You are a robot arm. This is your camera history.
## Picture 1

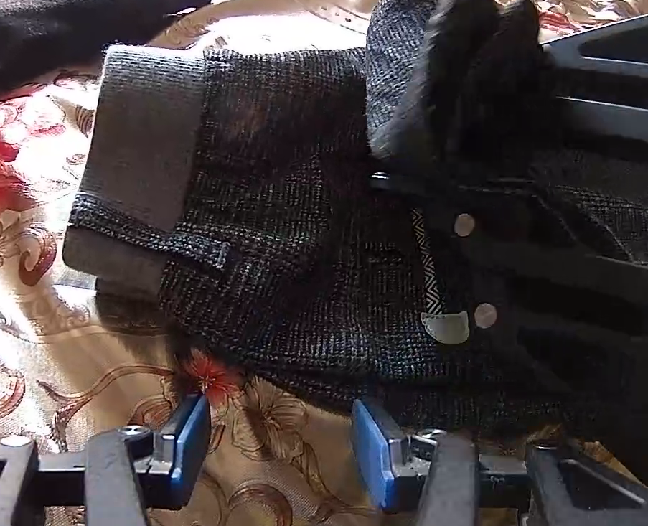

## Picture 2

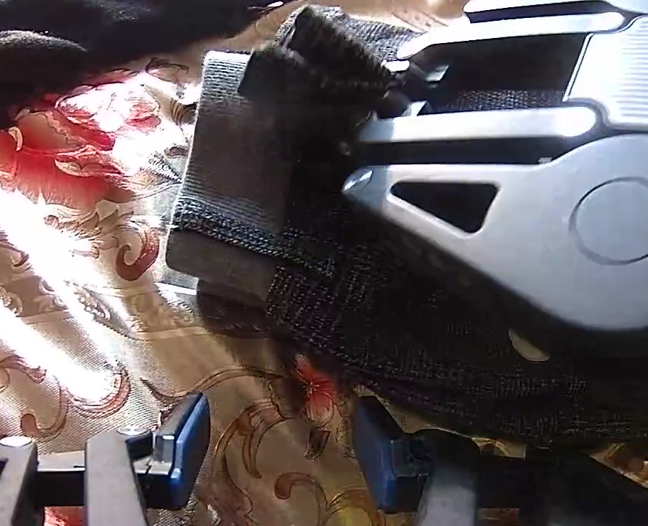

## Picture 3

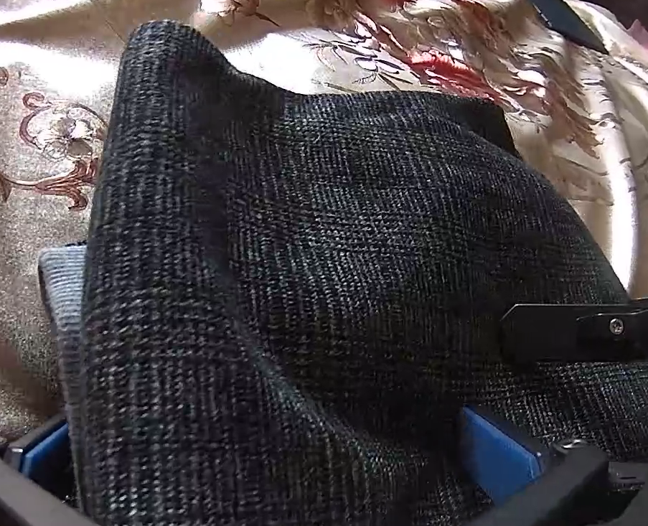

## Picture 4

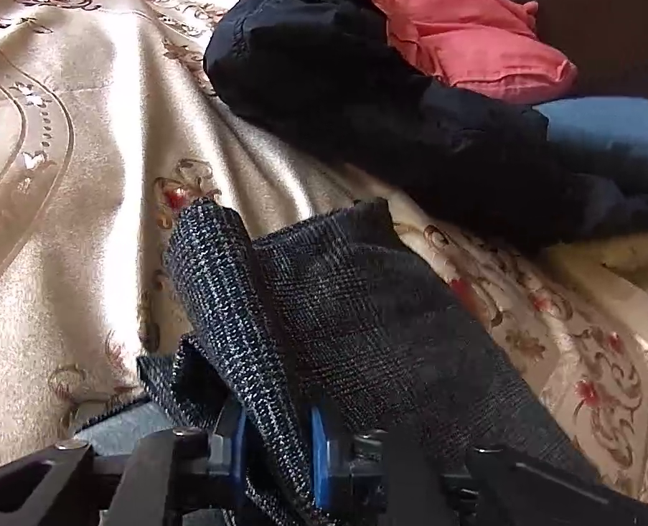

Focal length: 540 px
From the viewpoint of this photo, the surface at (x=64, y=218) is 240 millimetres away.
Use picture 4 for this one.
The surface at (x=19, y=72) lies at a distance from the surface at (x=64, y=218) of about 159 millimetres.
